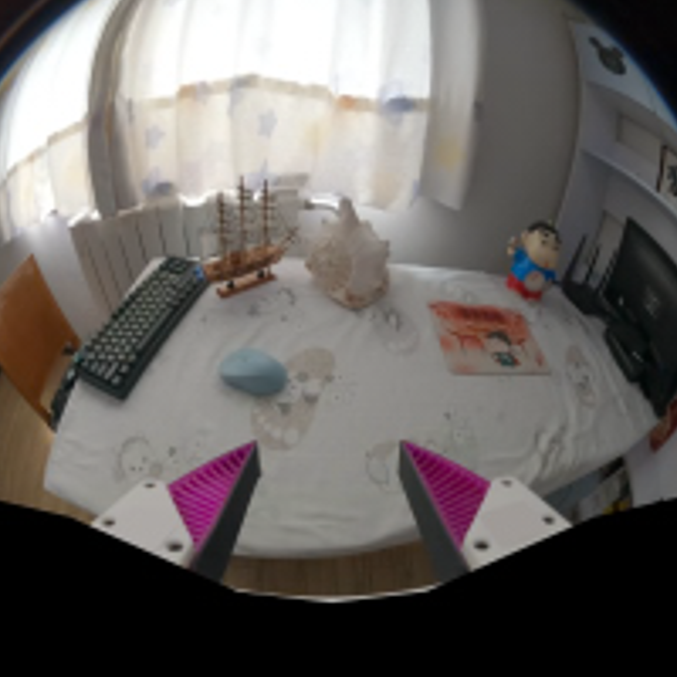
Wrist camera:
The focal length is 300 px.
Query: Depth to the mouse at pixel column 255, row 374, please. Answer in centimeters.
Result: Maybe 39.7 cm.
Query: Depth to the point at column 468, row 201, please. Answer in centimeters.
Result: Maybe 82.3 cm.
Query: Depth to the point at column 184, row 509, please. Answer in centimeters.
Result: Maybe 8.1 cm.
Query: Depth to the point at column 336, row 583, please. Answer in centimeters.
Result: Maybe 81.7 cm.
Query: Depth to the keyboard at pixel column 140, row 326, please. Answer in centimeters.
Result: Maybe 41.7 cm.
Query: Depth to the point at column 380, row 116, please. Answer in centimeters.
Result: Maybe 56.0 cm.
